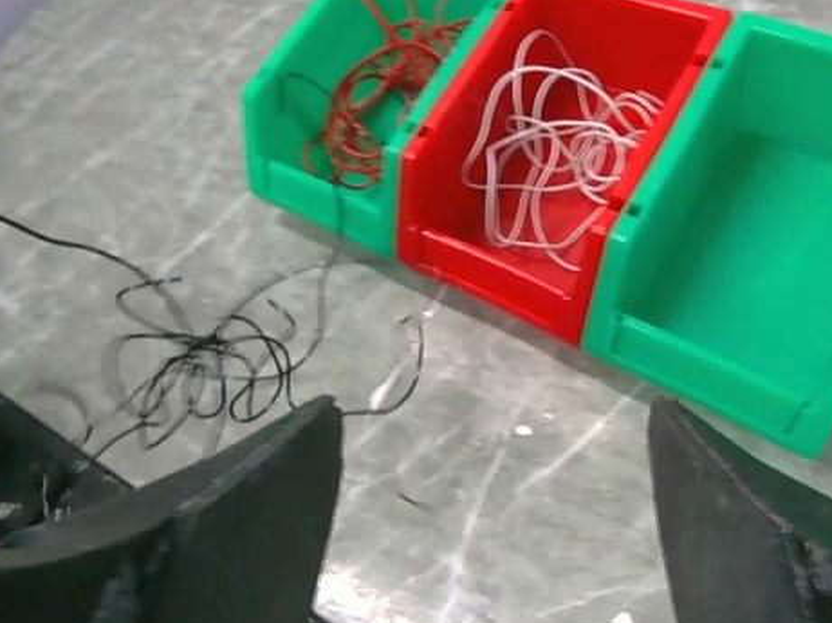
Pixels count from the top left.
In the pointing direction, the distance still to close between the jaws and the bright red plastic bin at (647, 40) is 29 cm.
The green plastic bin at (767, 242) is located 28 cm from the end effector's fingertips.
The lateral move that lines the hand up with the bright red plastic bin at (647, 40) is 7 cm right.
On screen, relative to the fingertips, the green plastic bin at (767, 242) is higher.
